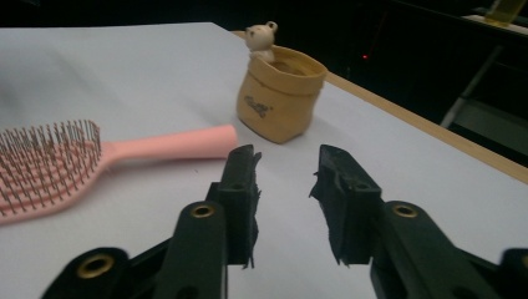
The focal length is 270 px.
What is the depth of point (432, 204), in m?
0.249
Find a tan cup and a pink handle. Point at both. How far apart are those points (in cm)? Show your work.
Tan cup: at (283, 84), depth ≈ 24.3 cm
Pink handle: at (209, 142), depth ≈ 22.9 cm
Difference across the image ≈ 8.2 cm
Depth difference = 24.3 - 22.9 = 1.4 cm
Straight-line distance = √(difference across the image² + depth difference²) = √(8.2² + 1.4²) = 8.3 cm
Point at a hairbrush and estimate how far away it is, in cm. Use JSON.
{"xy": [55, 156], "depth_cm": 20.0}
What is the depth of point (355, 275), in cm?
17.9
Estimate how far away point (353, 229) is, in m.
0.075
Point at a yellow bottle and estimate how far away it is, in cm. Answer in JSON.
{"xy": [503, 13], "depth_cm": 92.8}
